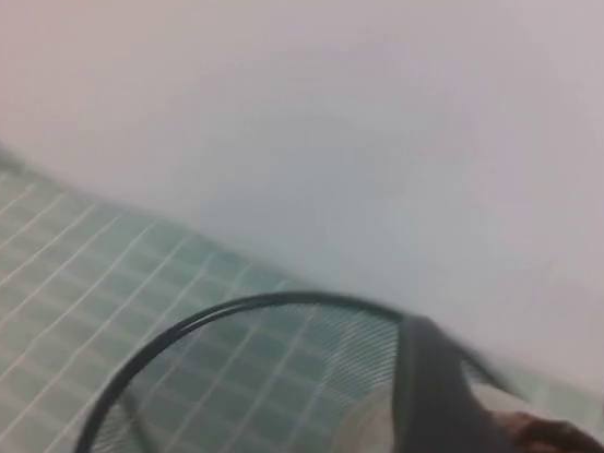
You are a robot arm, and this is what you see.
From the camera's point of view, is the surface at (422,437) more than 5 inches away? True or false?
False
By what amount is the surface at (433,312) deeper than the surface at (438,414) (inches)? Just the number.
22
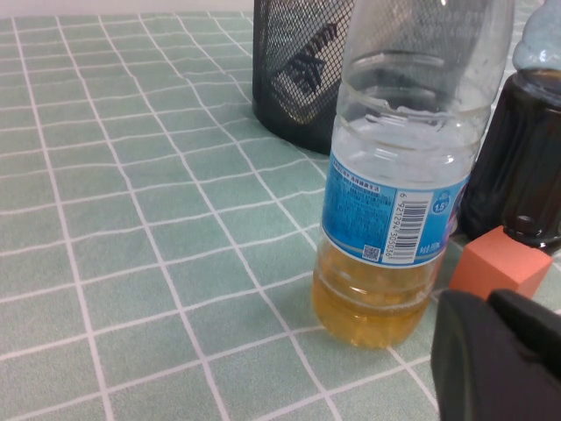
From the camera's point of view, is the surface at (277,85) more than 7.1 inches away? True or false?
True
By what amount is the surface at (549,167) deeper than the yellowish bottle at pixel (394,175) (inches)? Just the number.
4
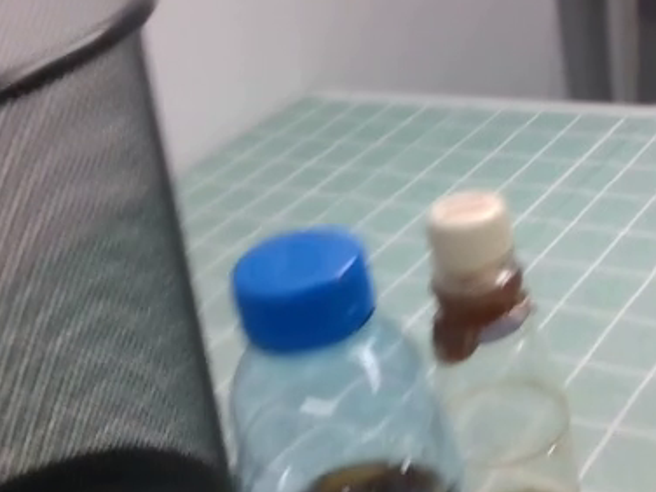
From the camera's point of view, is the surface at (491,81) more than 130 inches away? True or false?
False
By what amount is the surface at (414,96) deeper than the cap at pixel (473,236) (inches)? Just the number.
24
